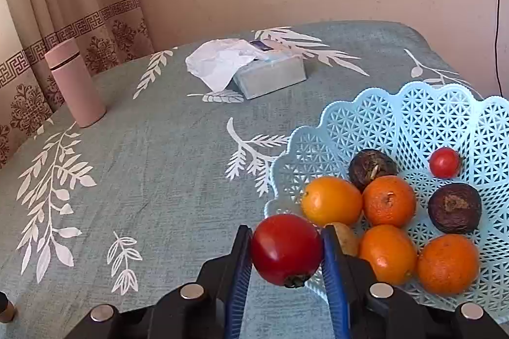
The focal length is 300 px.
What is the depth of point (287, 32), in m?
0.540
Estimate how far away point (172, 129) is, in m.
0.380
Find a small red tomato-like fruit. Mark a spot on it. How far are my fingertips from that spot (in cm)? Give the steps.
Where the fingertips would meet: at (286, 243), depth ≈ 12.9 cm
Small red tomato-like fruit: at (285, 244), depth ≈ 10.7 cm
Ahead = object depth - fingertip depth = 10.7 - 12.9 = -2.2 cm
Right of the fingertips ≈ 0.0 cm
Down from the fingertips ≈ -0.6 cm
Distance = √(ahead² + right² + down²) = √((-2.2)² + 0.0² + (-0.6)²) = 2.3 cm
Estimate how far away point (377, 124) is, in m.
0.262
